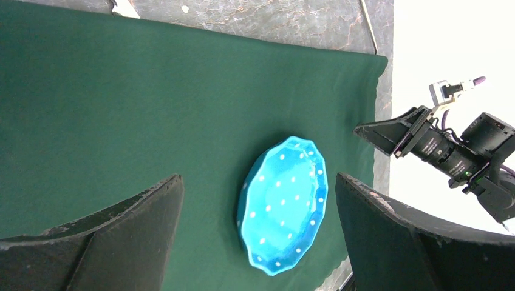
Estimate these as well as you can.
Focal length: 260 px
Which is more near to the fingers, the plate near [283, 196] or the cloth near [142, 100]?
Answer: Pretty sure it's the cloth.
